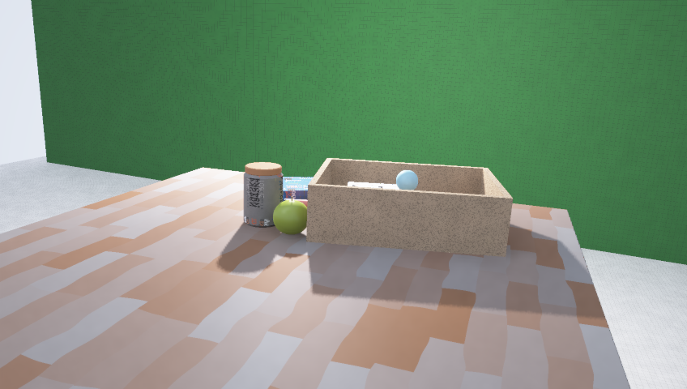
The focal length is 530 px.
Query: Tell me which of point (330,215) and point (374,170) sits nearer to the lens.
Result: Point (330,215).
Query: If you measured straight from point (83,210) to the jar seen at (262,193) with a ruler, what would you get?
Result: 0.438 m.
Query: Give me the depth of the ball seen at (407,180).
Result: 1.158 m.
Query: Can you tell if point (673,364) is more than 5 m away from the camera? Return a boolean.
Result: False
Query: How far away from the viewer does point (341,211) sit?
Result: 1.061 m.
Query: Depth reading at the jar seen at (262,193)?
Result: 1.134 m.
